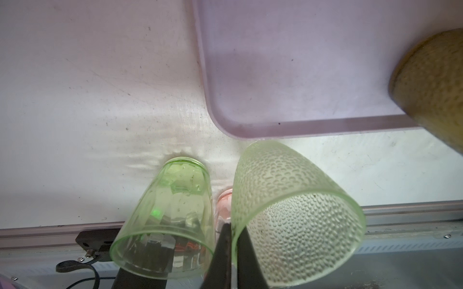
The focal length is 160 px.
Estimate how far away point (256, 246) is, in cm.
11.3
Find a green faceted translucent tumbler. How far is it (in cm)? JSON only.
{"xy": [302, 220], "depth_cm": 11.7}
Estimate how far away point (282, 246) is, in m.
0.113
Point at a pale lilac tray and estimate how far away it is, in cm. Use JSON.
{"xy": [299, 61], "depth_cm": 11.9}
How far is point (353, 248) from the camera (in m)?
0.094
